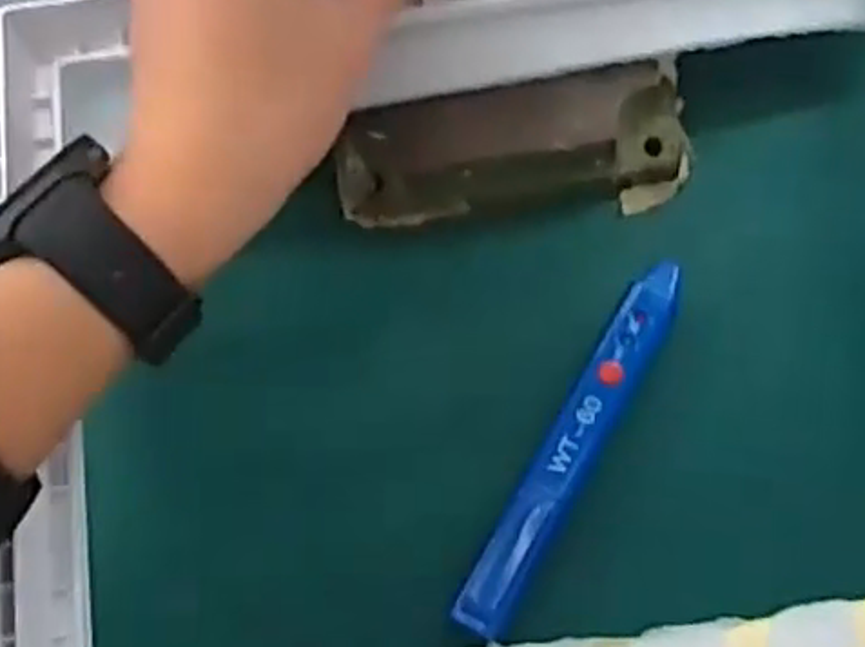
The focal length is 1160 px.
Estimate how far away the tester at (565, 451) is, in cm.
39.7
